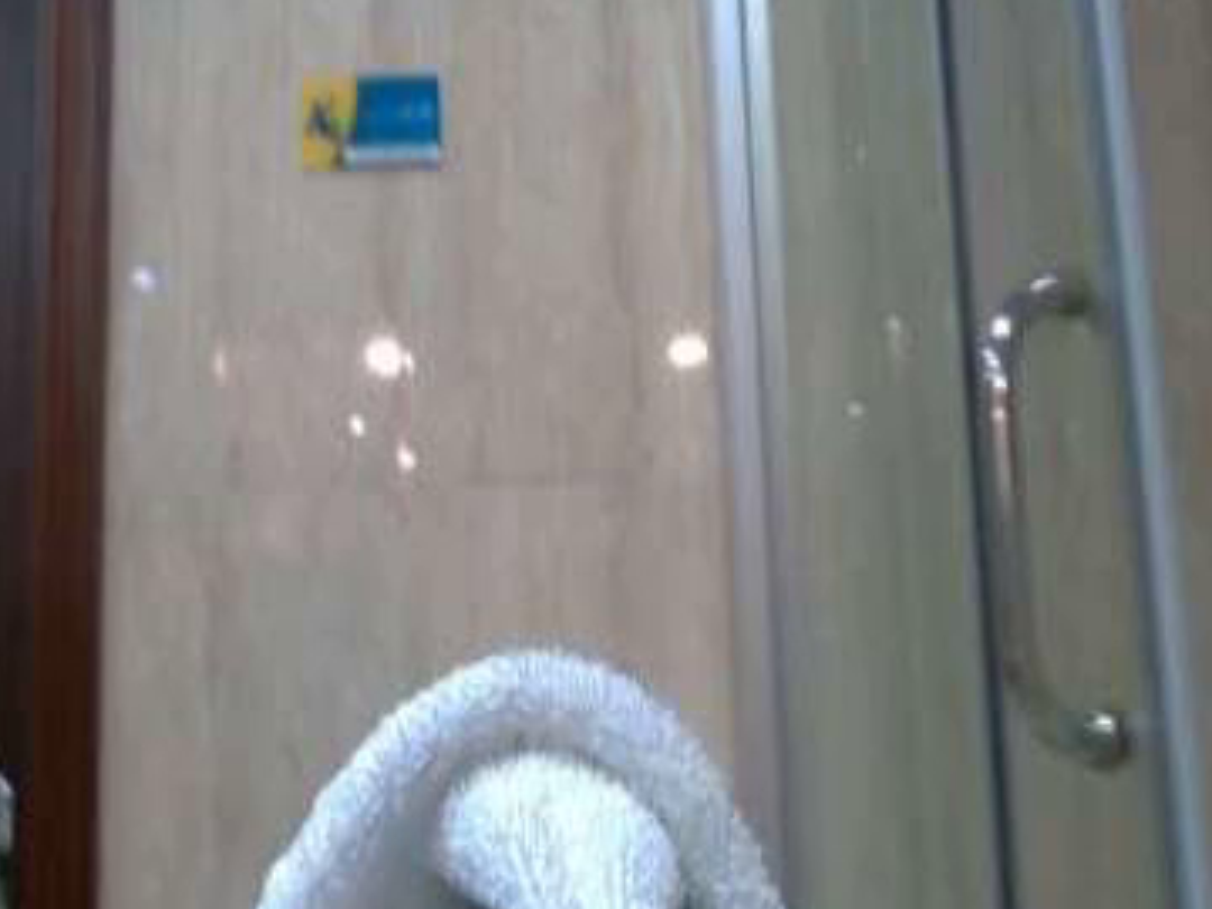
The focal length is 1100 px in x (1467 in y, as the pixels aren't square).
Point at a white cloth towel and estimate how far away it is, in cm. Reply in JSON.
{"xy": [536, 799], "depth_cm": 18.7}
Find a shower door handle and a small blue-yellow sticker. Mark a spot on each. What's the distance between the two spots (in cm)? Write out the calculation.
Shower door handle: pixel (1092, 735), depth ≈ 45.7 cm
Small blue-yellow sticker: pixel (365, 119), depth ≈ 94.2 cm
Difference in the image plane ≈ 50.3 cm
Depth difference = 94.2 - 45.7 = 48.5 cm
Distance = √(difference in the image plane² + depth difference²) = √(50.3² + 48.5²) = 69.9 cm
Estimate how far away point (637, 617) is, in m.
0.898
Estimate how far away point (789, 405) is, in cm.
88.3
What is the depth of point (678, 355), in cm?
92.7
